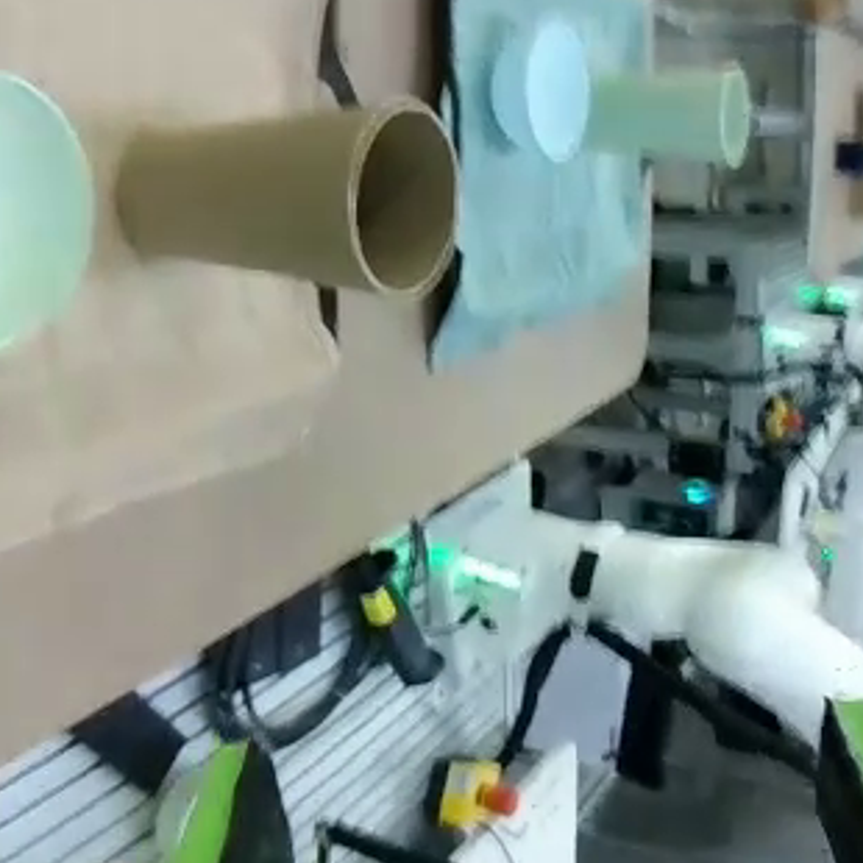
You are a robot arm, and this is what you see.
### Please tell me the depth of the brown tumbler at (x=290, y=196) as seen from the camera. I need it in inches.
17.6

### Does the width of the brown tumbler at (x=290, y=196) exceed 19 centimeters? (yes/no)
No.

